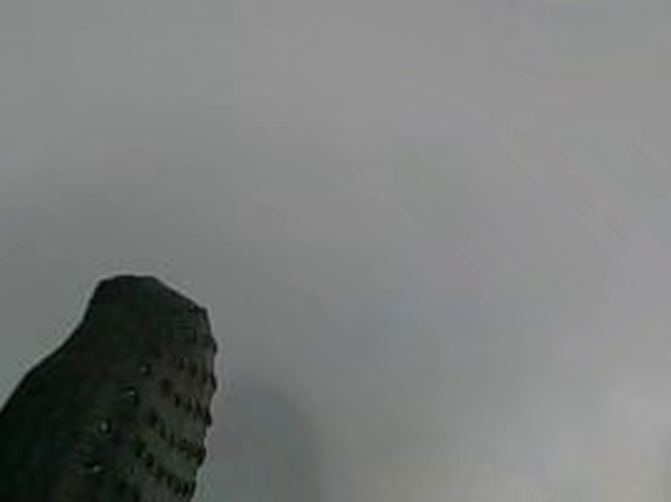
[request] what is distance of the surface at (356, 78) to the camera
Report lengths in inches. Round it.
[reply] 10 in.
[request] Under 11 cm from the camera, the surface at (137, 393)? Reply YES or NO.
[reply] YES.
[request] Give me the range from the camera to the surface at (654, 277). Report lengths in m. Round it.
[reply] 0.20 m.
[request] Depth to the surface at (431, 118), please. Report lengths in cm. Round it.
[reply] 24 cm.
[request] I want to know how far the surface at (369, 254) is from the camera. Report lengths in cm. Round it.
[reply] 20 cm.
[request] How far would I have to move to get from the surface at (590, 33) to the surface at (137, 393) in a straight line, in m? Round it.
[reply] 0.22 m.
